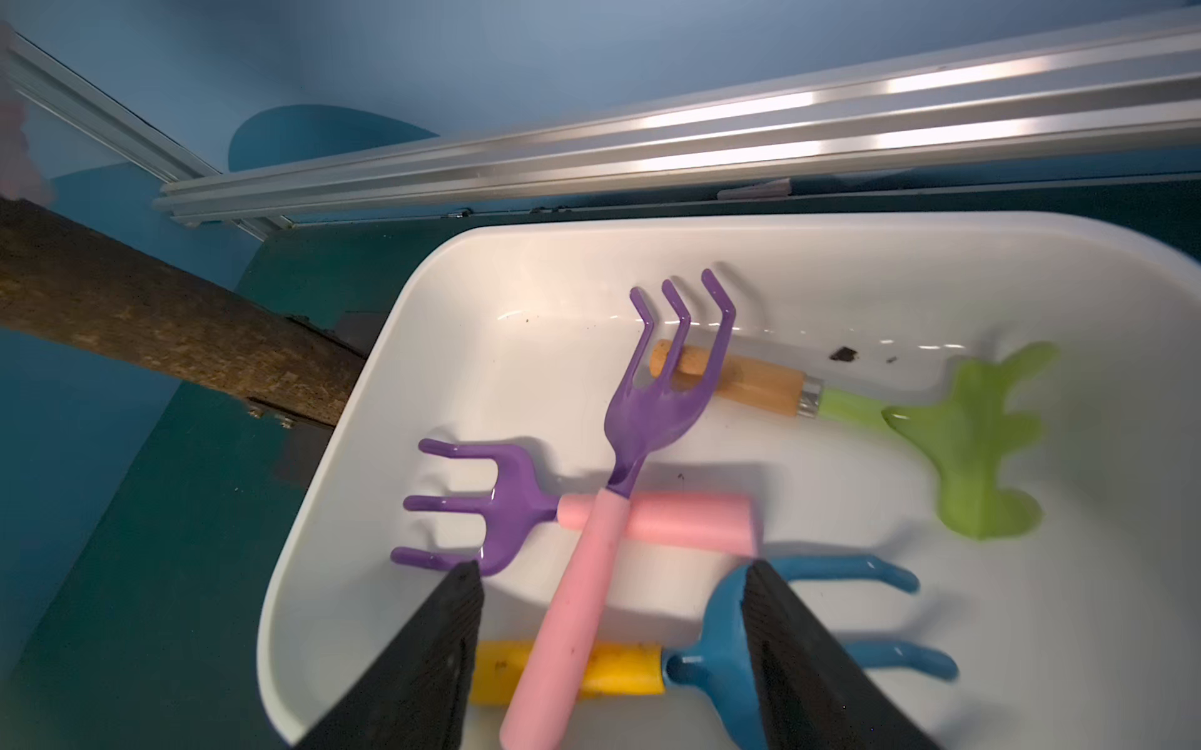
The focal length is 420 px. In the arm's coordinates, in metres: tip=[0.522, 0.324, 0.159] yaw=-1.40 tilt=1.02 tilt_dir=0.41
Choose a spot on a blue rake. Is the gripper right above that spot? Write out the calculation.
Blue rake: pixel (704, 655)
Going straight down, the gripper lands at: (701, 612)
Offset right in the picture ~ 0.001 m
Offset up in the picture ~ -0.015 m
Picture right, in the arm's axes = (cos(yaw), sin(yaw)) = (cos(-1.40), sin(-1.40)) = (0.170, -0.985)
Picture up, in the arm's axes = (-sin(yaw), cos(yaw)) = (0.985, 0.170)
Move = offset right * picture right + offset up * picture up = 0.001 * (0.170, -0.985) + (-0.015) * (0.985, 0.170) = (-0.015, -0.004) m
Target = tip + move = (0.522, 0.324) + (-0.015, -0.004) = (0.507, 0.320) m
Length of the move = sqrt((-0.015)**2 + (-0.004)**2) = 0.016 m
Lined up (within 0.02 m)? 0.016 < 0.02, so yes
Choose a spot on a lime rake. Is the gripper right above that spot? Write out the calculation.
Lime rake: pixel (975, 447)
Going straight down, the gripper lands at: (701, 612)
Offset right in the picture ~ 0.128 m
Offset up in the picture ~ 0.059 m
Picture right, in the arm's axes = (cos(yaw), sin(yaw)) = (cos(-1.40), sin(-1.40)) = (0.170, -0.985)
Picture up, in the arm's axes = (-sin(yaw), cos(yaw)) = (0.985, 0.170)
Move = offset right * picture right + offset up * picture up = 0.128 * (0.170, -0.985) + 0.059 * (0.985, 0.170) = (0.080, -0.116) m
Target = tip + move = (0.522, 0.324) + (0.080, -0.116) = (0.602, 0.208) m
Length of the move = sqrt(0.080**2 + (-0.116)**2) = 0.141 m
Lined up (within 0.02 m)? 0.141 >= 0.02, so no
